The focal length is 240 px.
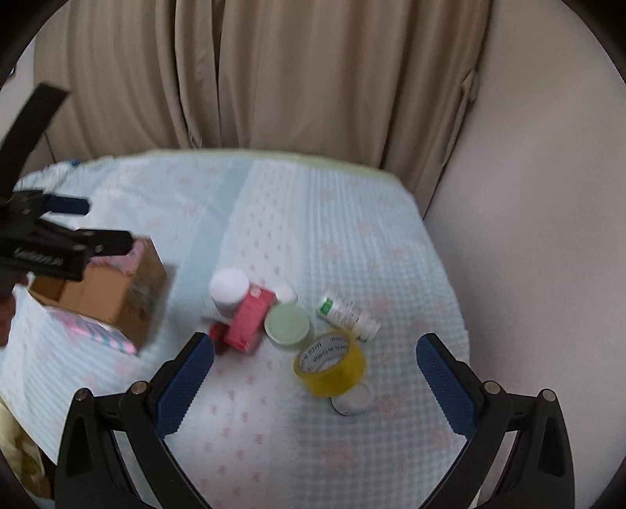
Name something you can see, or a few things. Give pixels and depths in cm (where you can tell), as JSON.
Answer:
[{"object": "tape roll", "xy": [331, 361]}, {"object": "pale wall", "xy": [548, 195]}, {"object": "cardboard box", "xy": [114, 289], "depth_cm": 27.1}, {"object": "small white round lid", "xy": [354, 399], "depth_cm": 29.9}]

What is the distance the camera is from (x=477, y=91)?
0.489 metres

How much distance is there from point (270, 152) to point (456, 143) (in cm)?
66.9

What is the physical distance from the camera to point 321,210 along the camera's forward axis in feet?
1.873

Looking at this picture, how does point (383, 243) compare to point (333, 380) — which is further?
point (383, 243)

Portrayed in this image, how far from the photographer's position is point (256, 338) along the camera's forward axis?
1.129 ft

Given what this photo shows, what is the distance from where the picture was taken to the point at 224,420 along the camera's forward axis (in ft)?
0.869

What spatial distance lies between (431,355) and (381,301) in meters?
0.340

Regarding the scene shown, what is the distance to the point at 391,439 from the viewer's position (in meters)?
0.264

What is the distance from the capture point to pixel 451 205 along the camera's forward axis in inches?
27.82

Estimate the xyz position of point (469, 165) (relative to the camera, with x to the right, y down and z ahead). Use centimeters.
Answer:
(50.3, -32.4, 60.5)

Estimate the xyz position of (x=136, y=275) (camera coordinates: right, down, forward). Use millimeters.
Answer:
(-278, 16, 302)

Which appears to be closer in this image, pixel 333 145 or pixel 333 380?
pixel 333 380

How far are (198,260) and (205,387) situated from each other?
245 millimetres

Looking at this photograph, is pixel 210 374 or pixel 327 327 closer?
pixel 210 374

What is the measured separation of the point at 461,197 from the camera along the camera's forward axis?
65.1 cm

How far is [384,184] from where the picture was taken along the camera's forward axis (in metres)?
0.707

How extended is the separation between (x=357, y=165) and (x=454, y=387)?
0.816 metres
